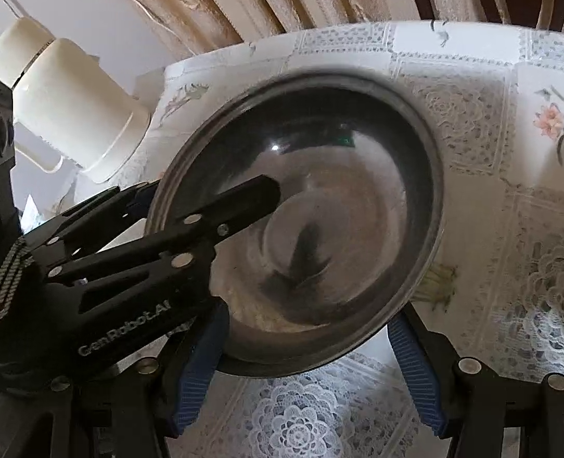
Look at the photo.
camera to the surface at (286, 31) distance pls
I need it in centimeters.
62.3 cm
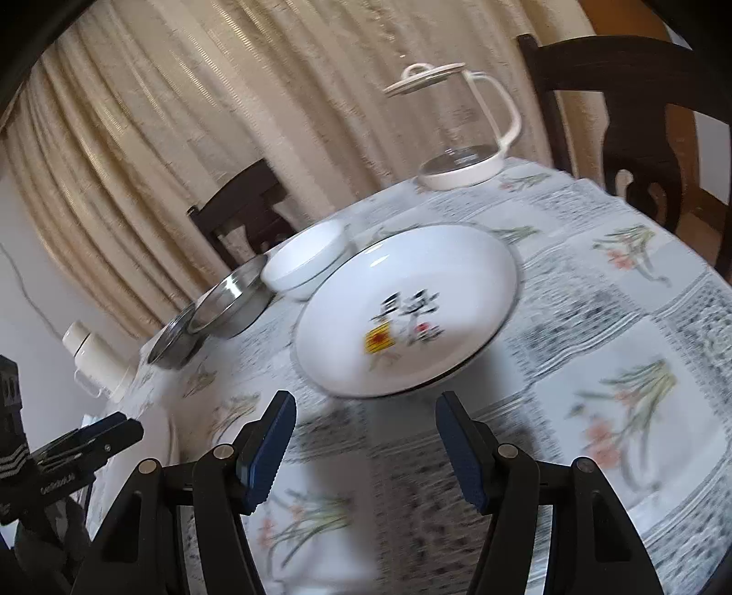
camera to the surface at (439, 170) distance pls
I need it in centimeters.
37.5 cm
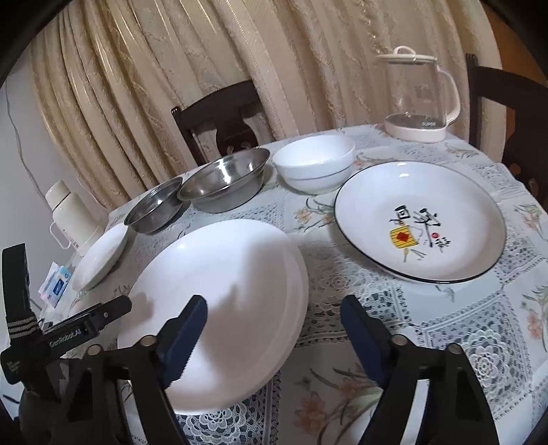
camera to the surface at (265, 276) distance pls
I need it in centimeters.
20.1 cm
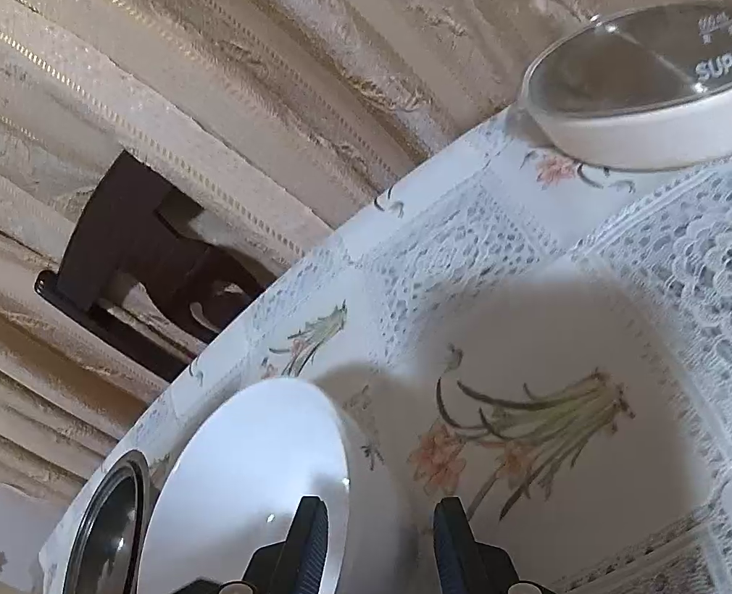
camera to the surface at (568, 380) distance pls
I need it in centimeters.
13.0 cm
